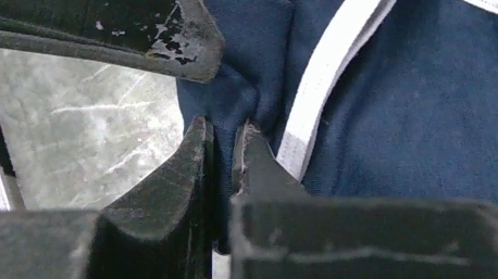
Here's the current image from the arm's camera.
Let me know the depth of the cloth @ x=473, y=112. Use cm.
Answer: around 13.0 centimeters
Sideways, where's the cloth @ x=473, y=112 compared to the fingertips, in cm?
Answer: 6.7 centimeters right
